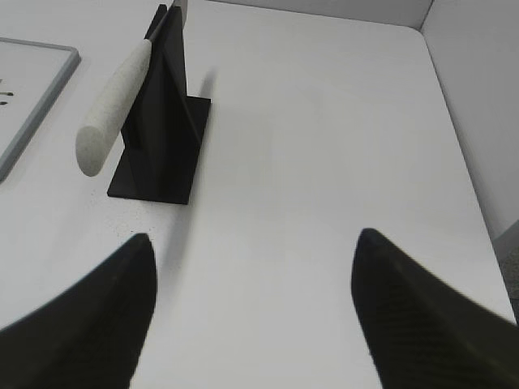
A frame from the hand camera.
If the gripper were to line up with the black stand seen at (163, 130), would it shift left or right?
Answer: left
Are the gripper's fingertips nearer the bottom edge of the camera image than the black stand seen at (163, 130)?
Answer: yes
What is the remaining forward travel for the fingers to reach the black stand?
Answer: 0.270m
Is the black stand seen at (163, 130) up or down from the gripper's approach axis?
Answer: down
